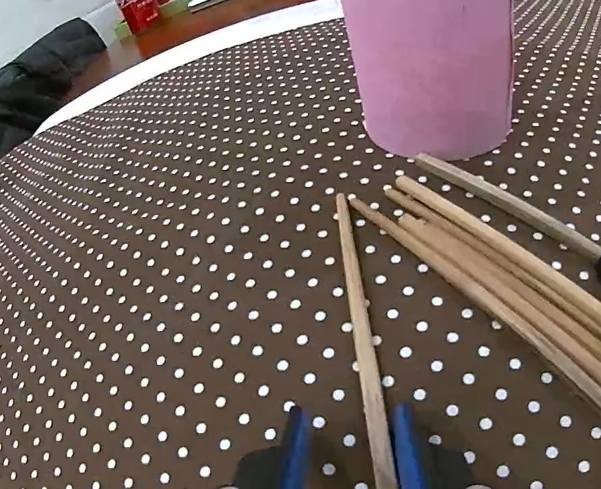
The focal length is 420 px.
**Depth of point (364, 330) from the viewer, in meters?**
0.142 meters

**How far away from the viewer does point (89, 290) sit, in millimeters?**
202 millimeters

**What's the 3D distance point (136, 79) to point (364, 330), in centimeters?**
42.3 centimeters

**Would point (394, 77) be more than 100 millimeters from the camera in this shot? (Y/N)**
Y

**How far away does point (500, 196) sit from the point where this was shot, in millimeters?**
166 millimeters

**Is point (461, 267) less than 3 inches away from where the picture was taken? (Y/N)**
N

